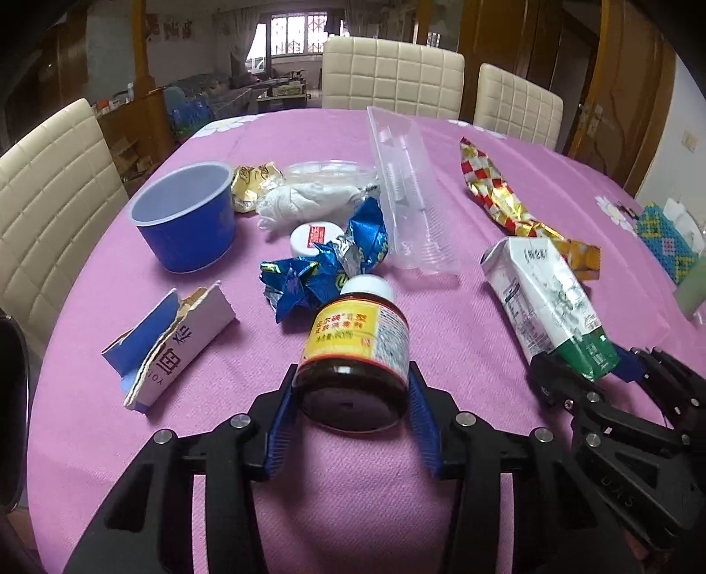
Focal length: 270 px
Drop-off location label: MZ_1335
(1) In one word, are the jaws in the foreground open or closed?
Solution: Open
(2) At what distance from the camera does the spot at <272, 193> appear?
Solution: 18.6 centimeters
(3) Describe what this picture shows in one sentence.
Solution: A black gripper reaches over a round table with a pink-purple cloth, where a small bottle sits among crumpled wrappers, a blue tub, cartons and clear plastic packaging.
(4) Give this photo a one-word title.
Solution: Clutter
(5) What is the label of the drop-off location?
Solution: MZ_1335
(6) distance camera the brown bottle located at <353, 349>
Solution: 9.6 centimeters
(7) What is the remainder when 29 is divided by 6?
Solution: The remainder is 5.
